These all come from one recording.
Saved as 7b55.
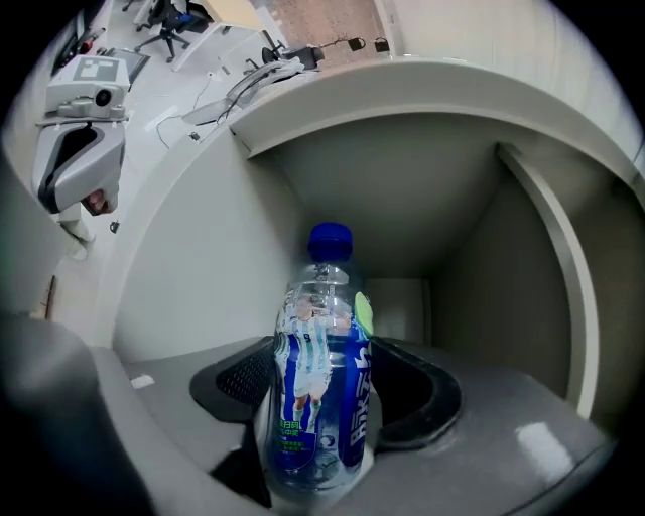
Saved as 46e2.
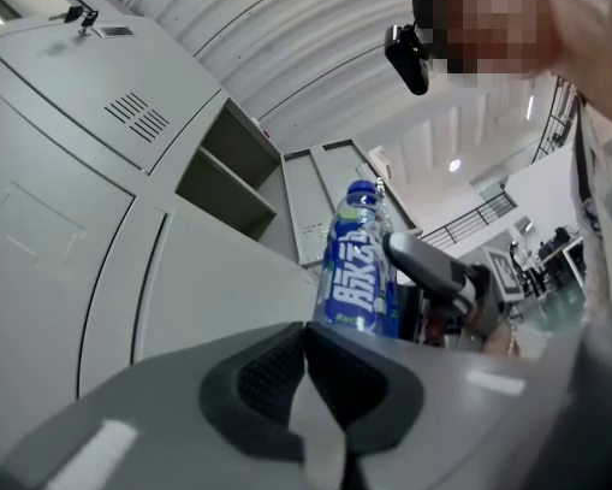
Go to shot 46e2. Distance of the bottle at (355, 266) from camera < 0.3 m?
yep
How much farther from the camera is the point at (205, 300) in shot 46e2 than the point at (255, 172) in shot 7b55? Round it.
0.04 m
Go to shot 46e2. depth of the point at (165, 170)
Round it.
approximately 0.15 m
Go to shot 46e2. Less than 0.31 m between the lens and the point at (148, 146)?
yep
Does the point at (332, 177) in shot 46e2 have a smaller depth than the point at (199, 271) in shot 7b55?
nope
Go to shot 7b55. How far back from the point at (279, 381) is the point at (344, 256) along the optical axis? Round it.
approximately 0.03 m
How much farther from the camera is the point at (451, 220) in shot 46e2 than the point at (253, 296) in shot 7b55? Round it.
4.88 m
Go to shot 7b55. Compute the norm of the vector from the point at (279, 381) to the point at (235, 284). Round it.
approximately 0.06 m
